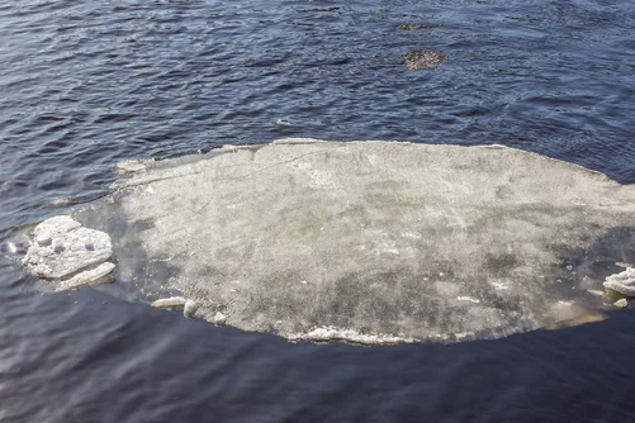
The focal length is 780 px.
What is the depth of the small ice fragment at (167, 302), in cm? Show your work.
Edge pixels: (151, 303), (186, 302)
True span ~ 26.0 cm
Apparent span = sqrt((186 - 151)**2 + (303 - 302)**2) = 35 px
Depth = focal length * true span / apparent span = 780 * 26.0 / 35 = 579.4 cm
